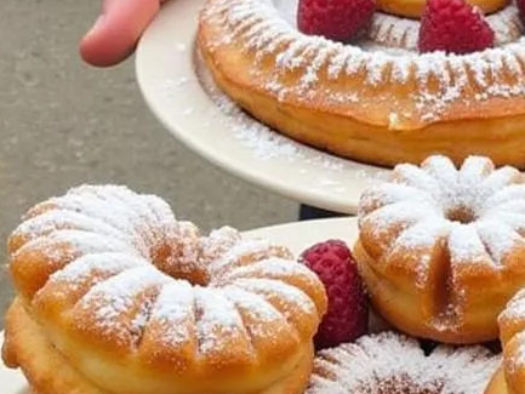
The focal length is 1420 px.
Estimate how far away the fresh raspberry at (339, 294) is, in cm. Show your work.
Edges: (328, 240), (346, 343)
Actual size: about 2.6 cm
Size in pixels = sqrt((346 - 328)^2 + (343 - 240)^2) = 105 px
Depth = focal length * actual size / size in pixels = 1420 * 2.6 / 105 = 35.2 cm
